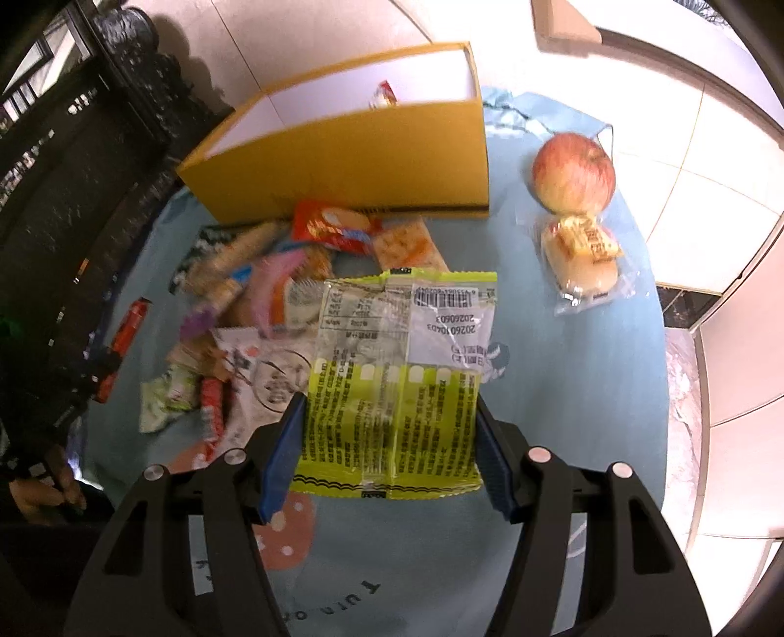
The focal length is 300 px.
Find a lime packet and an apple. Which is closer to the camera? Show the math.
Lime packet: pixel (401, 343), depth: about 11.2 cm
Apple: pixel (573, 171), depth: about 18.4 cm
Comparison: 11.2 < 18.4
Answer: lime packet
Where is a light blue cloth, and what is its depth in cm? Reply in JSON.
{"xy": [583, 381], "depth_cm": 17.3}
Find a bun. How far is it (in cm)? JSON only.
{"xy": [581, 275], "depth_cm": 17.8}
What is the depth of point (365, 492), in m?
0.102
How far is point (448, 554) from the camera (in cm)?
14.5
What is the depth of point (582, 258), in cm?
17.4
